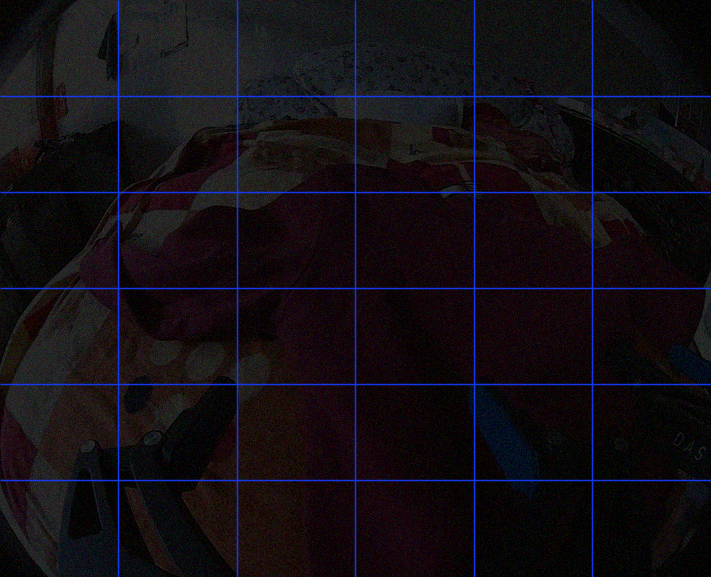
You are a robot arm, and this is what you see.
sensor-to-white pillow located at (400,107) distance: 65.2 centimeters
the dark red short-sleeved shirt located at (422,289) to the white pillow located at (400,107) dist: 72.1 centimeters
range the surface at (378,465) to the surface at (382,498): 2.0 centimeters
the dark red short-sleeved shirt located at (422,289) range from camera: 20.3 centimeters
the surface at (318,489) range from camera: 11.8 centimeters
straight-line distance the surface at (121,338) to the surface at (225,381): 17.8 centimeters
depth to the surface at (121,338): 17.7 centimeters
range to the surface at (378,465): 12.5 centimeters
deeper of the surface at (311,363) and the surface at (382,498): the surface at (311,363)
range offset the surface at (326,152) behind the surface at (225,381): 28.4 centimeters
